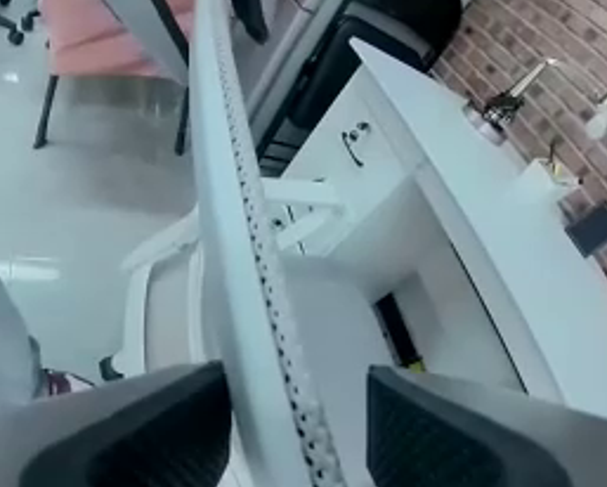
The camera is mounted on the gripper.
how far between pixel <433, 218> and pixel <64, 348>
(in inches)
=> Looks like 38.4 inches.
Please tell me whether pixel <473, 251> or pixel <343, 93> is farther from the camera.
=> Pixel <343, 93> is deeper.
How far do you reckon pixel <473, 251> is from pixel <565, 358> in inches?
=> Roughly 8.0 inches.
